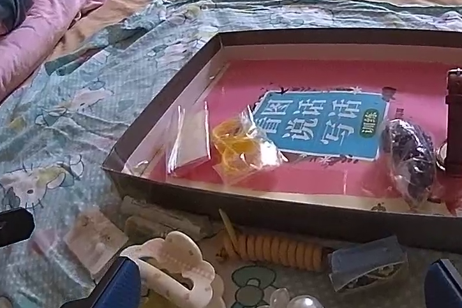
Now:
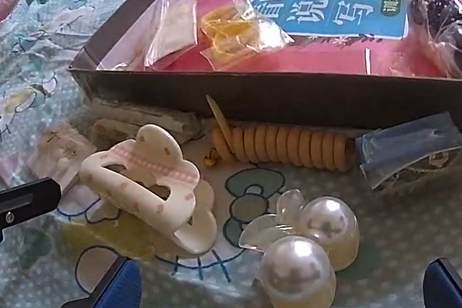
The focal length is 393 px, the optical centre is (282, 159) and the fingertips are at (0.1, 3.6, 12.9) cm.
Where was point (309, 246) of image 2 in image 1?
out of view
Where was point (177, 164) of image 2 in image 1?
[198, 263]
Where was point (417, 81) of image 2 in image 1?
[376, 211]
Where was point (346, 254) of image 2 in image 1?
out of view
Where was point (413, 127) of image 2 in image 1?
[369, 246]
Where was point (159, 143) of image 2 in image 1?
[184, 246]
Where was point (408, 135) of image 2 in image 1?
[365, 252]
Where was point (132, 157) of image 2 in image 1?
[161, 252]
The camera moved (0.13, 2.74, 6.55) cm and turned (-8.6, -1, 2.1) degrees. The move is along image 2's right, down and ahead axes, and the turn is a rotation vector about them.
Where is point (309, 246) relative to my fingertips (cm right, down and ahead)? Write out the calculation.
Same point in image 1: out of view, so can't triangulate
Depth ≈ 12.7 cm
Right of the camera = (x − centre x) × depth ÷ focal length = (309 − 282) × 12.7 ÷ 393 = 0.9 cm
Down from the camera = (y − centre y) × depth ÷ focal length = (246 − 159) × 12.7 ÷ 393 = 2.8 cm
Offset = (right, down, depth) − fingertips = (0.9, 2.8, 12.7) − (0.1, 3.6, 12.9) = (0.8, -0.8, -0.2) cm
Between the fingers? yes
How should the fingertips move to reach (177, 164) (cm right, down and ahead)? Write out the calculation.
Same point in image 1: (198, 263)
Lens distortion: too large to triangulate
Depth ≈ 16.8 cm
Right of the camera = (x − centre x) × depth ÷ focal length = (177 − 282) × 16.8 ÷ 393 = -4.5 cm
Down from the camera = (y − centre y) × depth ÷ focal length = (164 − 159) × 16.8 ÷ 393 = 0.2 cm
Offset = (right, down, depth) − fingertips = (-4.5, 0.2, 16.8) − (0.1, 3.6, 12.9) = (-4.6, -3.4, 3.9) cm
Between the fingers? no
